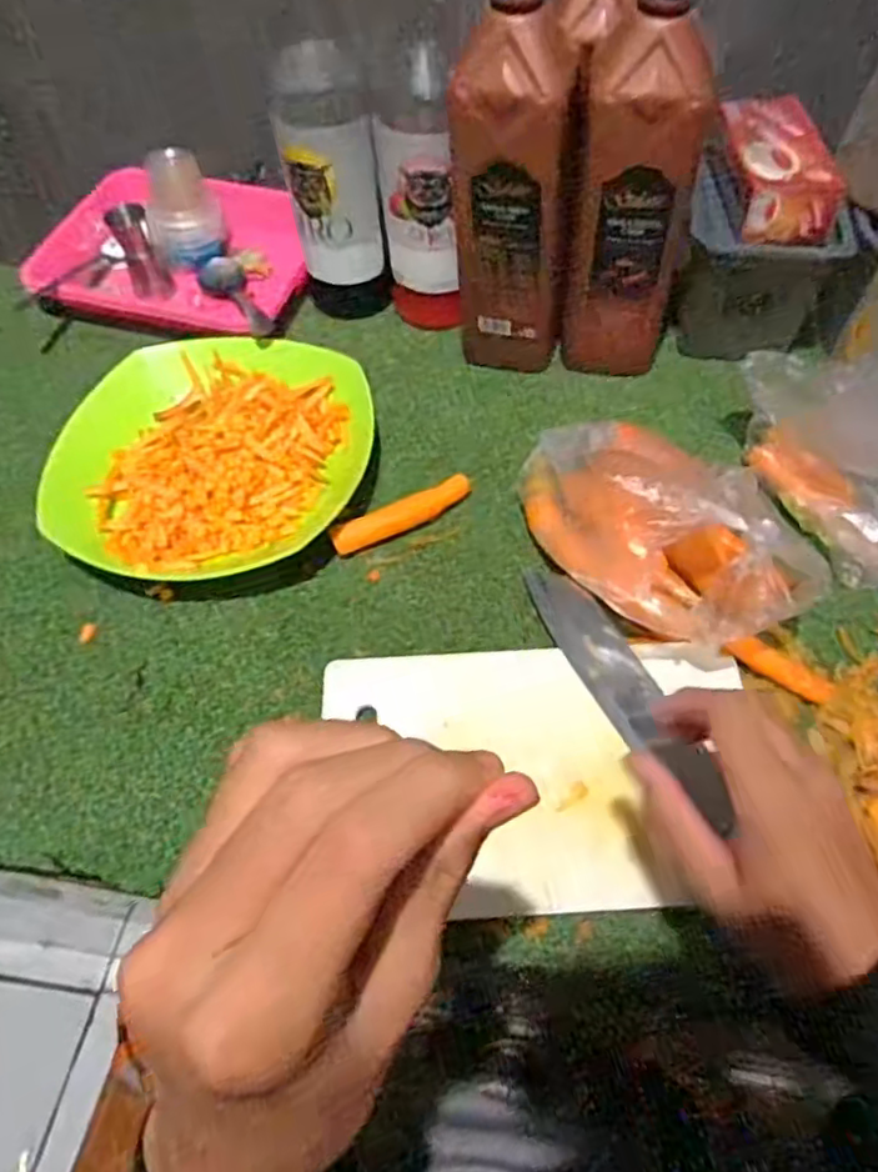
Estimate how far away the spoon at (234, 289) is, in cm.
63.1
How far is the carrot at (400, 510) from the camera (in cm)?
51.9
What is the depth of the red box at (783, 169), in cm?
53.6
